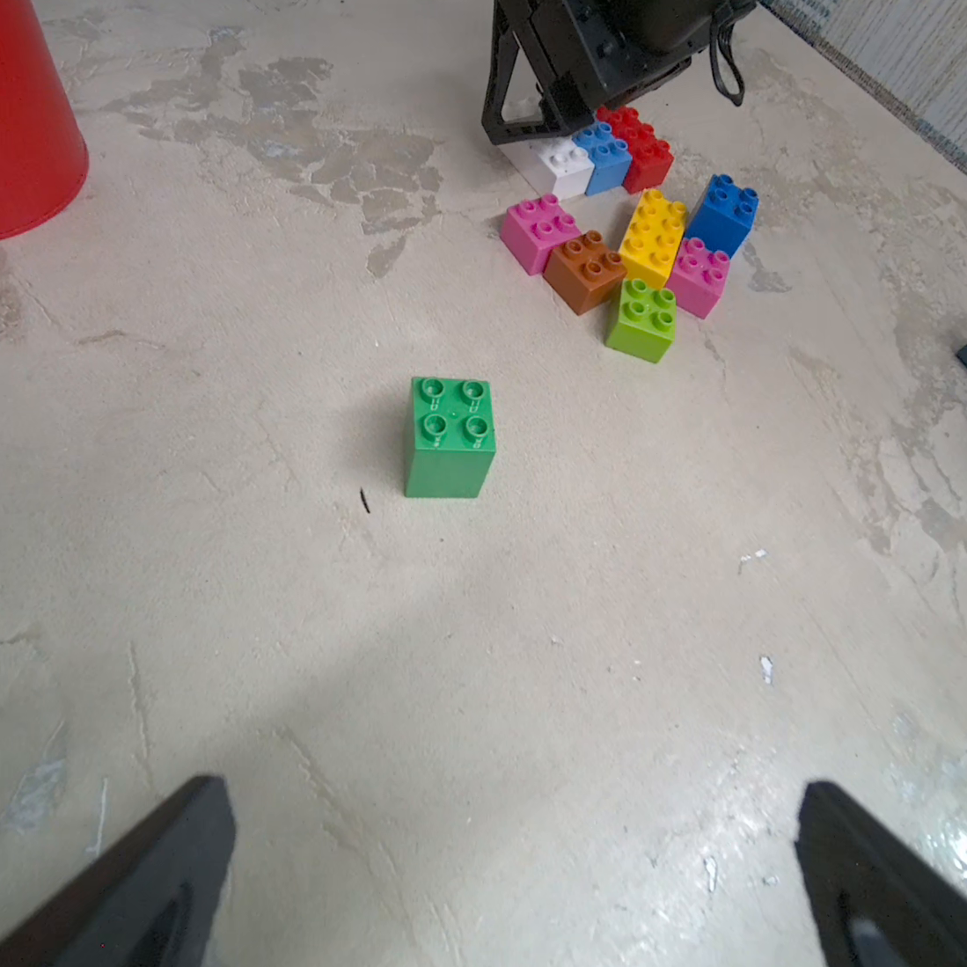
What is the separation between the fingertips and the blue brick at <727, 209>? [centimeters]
33.7 cm
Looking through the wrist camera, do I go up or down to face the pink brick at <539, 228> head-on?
Up
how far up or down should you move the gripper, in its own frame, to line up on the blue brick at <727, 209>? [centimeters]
Up: 6.2 cm
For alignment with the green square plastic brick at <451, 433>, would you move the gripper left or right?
Left
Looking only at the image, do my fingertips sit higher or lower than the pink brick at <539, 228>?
Lower
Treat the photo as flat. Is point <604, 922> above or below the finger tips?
Below
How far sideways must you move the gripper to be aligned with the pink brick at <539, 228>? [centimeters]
Right: 0.8 cm
